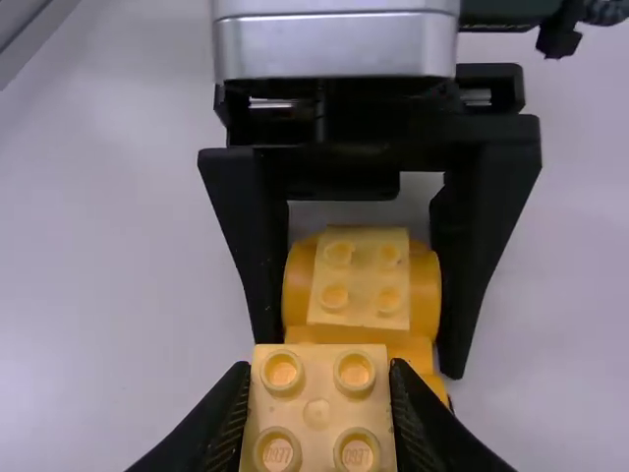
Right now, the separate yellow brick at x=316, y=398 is 1.1 centimetres from the gripper tips.
